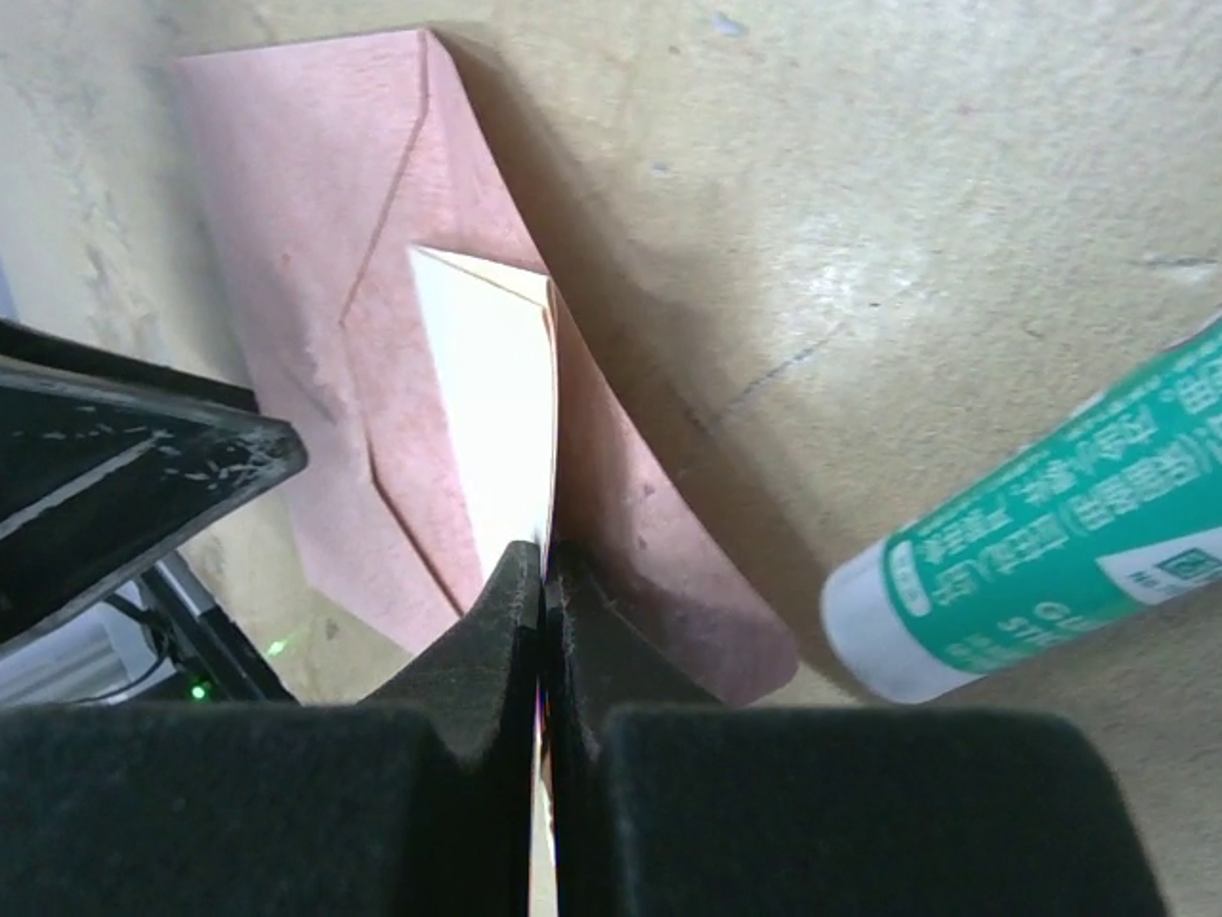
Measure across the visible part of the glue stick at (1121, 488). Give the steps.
Actual size ≈ 1.8 cm
Edge pixels: (1072, 415), (1191, 591)
Size in the image = sqrt((1191 - 1072)^2 + (591 - 415)^2) = 212 px
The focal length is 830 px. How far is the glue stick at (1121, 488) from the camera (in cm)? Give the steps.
Distance from the camera = focal length * actual size / size in the image = 830 * 1.8 / 212 = 7.0 cm
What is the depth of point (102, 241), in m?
0.317
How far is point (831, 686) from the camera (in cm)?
13.2
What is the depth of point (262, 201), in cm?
20.4
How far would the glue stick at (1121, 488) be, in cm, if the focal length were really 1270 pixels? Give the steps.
Distance from the camera = focal length * actual size / size in the image = 1270 * 1.8 / 212 = 10.8 cm
